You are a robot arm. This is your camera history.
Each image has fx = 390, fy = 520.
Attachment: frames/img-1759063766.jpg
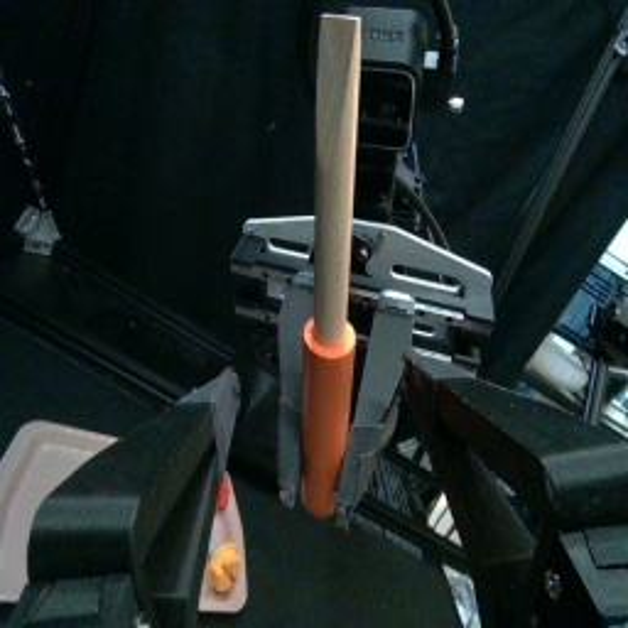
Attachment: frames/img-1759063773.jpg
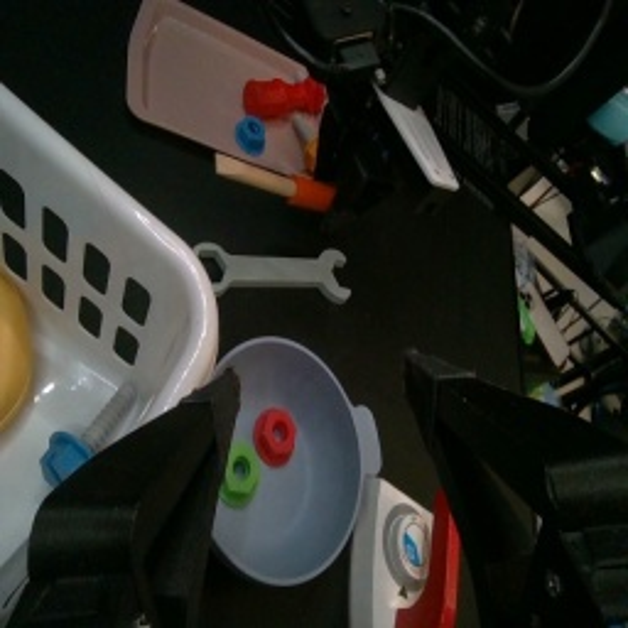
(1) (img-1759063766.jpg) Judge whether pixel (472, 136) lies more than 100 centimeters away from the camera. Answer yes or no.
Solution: No.
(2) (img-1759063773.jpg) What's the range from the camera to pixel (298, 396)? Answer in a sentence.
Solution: Its depth is about 32.4 centimeters.
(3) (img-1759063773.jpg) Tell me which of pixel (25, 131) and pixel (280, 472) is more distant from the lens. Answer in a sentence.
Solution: My answer is pixel (280, 472).
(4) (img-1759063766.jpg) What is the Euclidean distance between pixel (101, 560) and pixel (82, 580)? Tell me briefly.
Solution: Somewhere around 0.5 centimeters.
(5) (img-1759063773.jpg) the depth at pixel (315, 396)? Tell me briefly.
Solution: 32.0 centimeters from the camera.
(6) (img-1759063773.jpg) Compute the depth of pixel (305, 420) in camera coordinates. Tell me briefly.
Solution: Maybe 32.7 centimeters.
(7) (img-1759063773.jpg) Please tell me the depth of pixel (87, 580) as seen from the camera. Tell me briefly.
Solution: 6.9 centimeters, roughly.
